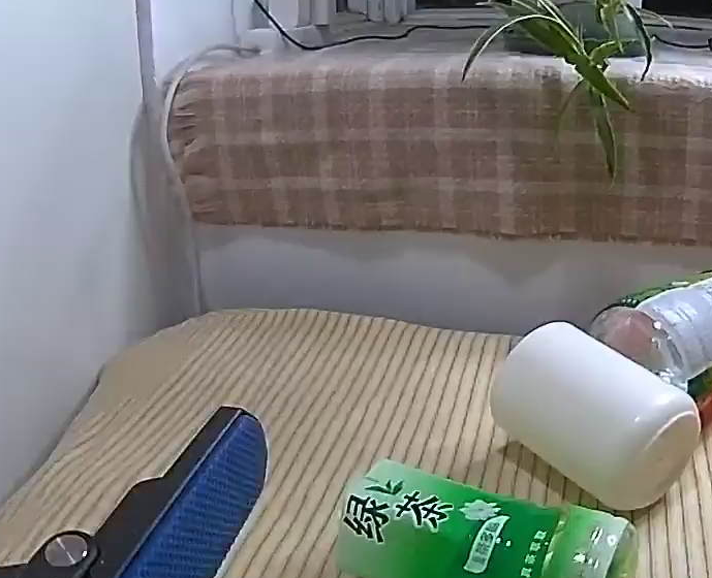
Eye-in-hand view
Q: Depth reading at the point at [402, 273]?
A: Approximately 53.6 centimeters
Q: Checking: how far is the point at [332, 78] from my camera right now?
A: Approximately 48.2 centimeters
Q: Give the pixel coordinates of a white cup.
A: [594, 413]
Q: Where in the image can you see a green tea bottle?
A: [488, 557]
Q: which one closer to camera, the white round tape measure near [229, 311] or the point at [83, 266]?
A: Not in the image
